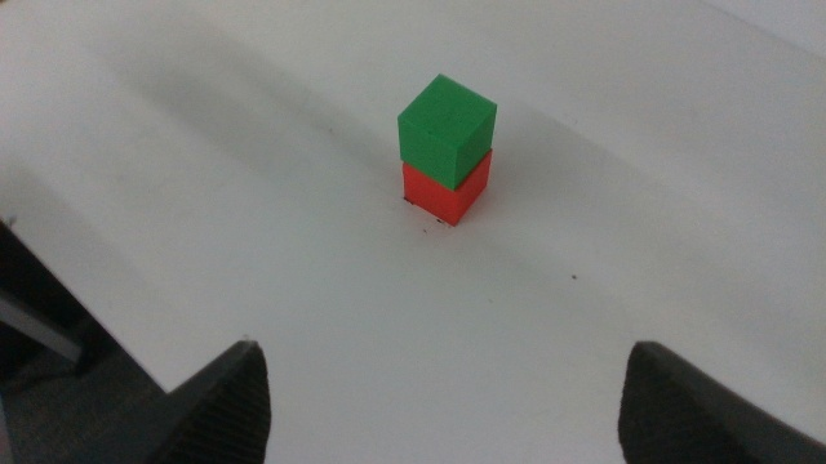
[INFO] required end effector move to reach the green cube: 2 cm right / 1 cm up / 30 cm forward.
